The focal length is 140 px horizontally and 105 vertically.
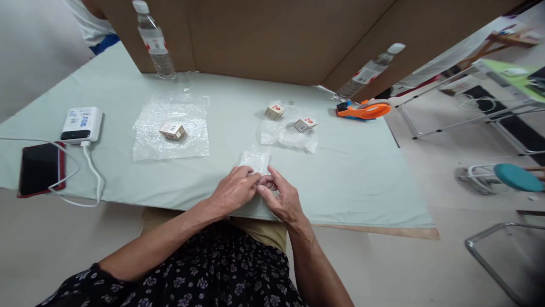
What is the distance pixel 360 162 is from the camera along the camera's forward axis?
0.514 m

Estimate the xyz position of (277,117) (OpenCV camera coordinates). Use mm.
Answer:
(14, -166, 517)

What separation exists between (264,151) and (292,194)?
192mm

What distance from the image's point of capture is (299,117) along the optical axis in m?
0.549

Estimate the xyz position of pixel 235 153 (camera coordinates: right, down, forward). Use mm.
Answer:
(-105, 0, 391)

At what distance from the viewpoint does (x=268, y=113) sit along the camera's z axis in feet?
1.628

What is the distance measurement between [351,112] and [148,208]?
828mm

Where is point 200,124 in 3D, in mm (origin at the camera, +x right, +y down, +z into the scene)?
(-221, -119, 397)

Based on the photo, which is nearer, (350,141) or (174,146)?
(174,146)

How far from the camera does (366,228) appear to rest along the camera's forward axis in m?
0.419

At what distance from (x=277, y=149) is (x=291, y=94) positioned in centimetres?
34.9

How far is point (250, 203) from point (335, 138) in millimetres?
402

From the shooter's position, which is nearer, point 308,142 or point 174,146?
point 174,146

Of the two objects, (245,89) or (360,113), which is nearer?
(245,89)

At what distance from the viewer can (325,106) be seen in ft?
2.084

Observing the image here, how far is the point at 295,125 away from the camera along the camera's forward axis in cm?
51.5

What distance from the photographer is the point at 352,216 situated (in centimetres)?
41.5

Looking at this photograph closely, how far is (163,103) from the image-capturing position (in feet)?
1.285

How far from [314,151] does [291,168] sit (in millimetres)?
115

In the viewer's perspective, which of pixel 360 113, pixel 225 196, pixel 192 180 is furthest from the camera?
pixel 360 113

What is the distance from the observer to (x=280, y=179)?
29.1 centimetres

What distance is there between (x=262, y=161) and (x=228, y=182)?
0.518ft

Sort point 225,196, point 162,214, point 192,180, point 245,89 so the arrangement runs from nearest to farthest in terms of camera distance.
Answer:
1. point 225,196
2. point 192,180
3. point 162,214
4. point 245,89
